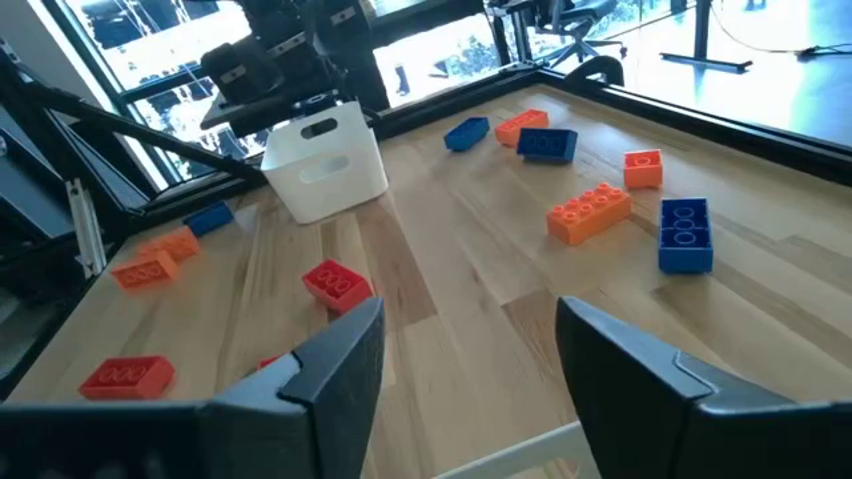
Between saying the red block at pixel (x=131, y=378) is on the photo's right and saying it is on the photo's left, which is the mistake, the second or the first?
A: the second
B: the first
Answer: B: the first
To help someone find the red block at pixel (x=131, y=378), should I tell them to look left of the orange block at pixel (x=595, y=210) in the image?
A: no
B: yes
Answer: B: yes
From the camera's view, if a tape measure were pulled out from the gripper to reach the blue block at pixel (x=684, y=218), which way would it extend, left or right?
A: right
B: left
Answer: A: right
